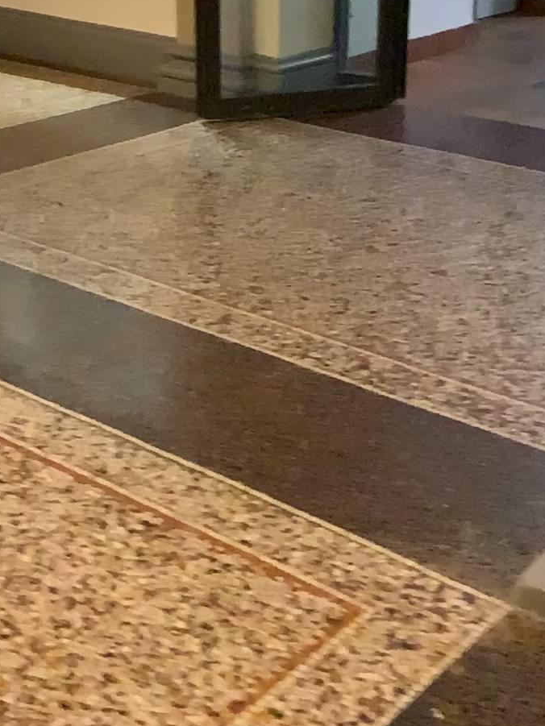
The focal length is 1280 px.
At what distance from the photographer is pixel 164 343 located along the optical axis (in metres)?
3.28

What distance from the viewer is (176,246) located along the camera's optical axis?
391 cm

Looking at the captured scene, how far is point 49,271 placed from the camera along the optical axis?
3721 millimetres

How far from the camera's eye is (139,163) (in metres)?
4.74

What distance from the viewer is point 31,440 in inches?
111

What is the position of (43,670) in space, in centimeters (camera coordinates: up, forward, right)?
(-49, 213, -37)

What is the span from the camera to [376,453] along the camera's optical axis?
2786mm

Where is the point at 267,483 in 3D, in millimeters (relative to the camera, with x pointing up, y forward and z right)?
(-243, 2666, -11)

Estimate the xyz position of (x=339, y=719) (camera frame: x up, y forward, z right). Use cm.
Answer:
(-54, 203, 10)

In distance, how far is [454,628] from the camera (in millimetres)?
2233

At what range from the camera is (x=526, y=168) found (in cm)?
474

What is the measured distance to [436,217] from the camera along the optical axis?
4.20 m
